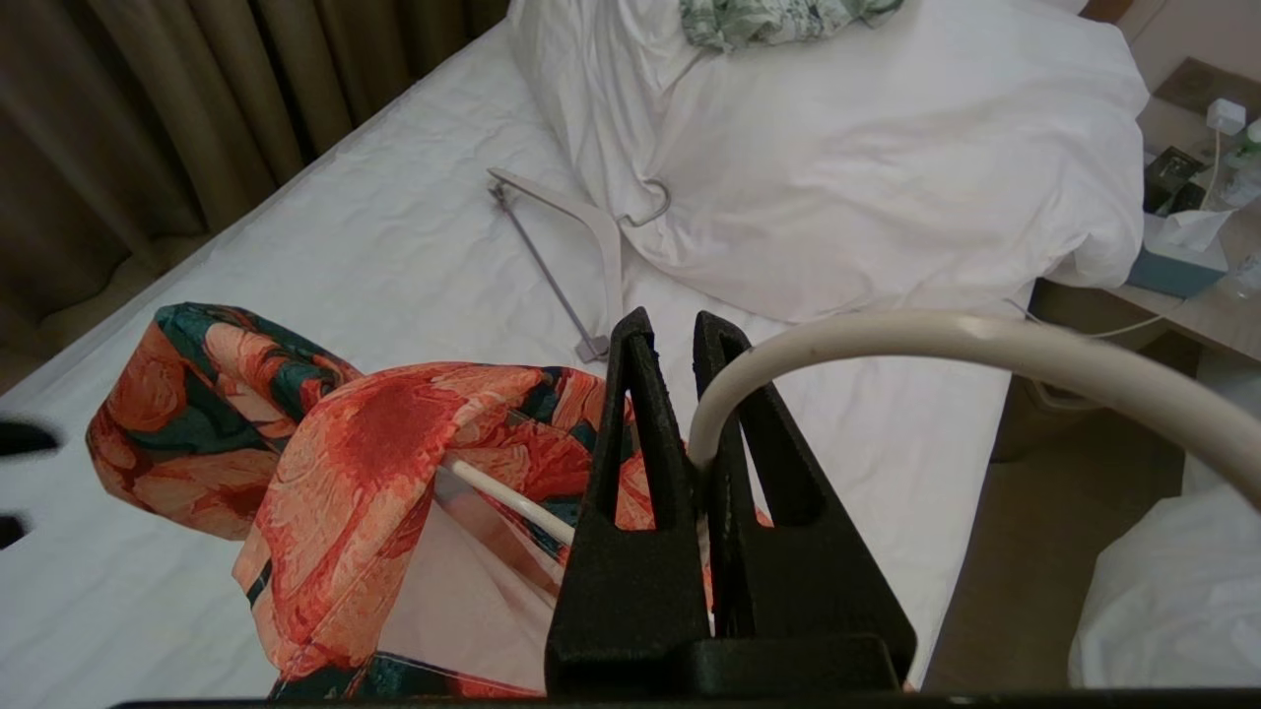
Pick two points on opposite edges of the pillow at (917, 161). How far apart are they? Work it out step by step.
True size ~ 93.4 cm
Edge pixels: (570, 161), (1142, 161)
Apparent size = 1142 - 570 = 572 px
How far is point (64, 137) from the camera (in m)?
1.324
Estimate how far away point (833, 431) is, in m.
0.929
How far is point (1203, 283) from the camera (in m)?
1.243
